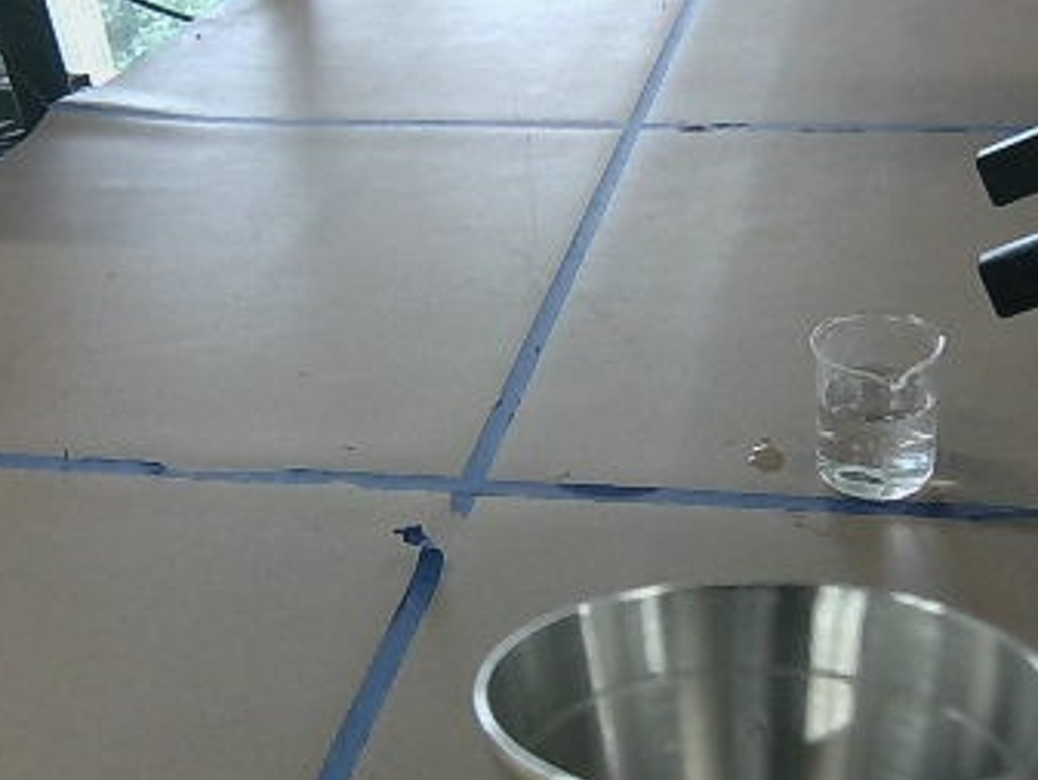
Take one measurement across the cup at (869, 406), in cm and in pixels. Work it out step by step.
True size ≈ 4.4 cm
Edge pixels: (817, 406), (934, 406)
Size in pixels = 934 - 817 = 117 px
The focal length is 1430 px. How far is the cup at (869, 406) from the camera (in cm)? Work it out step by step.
Depth = focal length · true size / size in pixels = 1430 · 4.4 / 117 = 53.8 cm
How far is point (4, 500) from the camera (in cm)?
58.0
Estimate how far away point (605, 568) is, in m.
0.53
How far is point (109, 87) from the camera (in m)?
1.02
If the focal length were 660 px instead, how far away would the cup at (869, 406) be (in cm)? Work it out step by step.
Depth = focal length · true size / size in pixels = 660 · 4.4 / 117 = 24.8 cm
